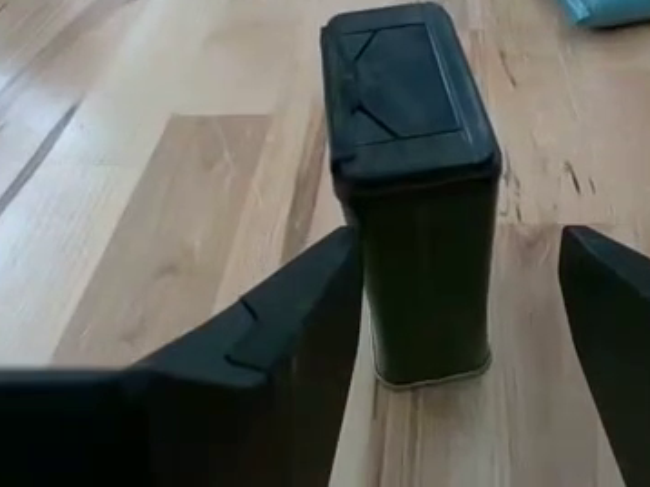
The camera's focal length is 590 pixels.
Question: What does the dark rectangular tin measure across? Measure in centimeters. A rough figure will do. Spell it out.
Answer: three centimetres

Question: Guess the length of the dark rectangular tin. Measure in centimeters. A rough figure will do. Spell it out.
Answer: ten centimetres

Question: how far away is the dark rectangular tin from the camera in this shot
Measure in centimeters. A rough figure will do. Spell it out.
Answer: ten centimetres

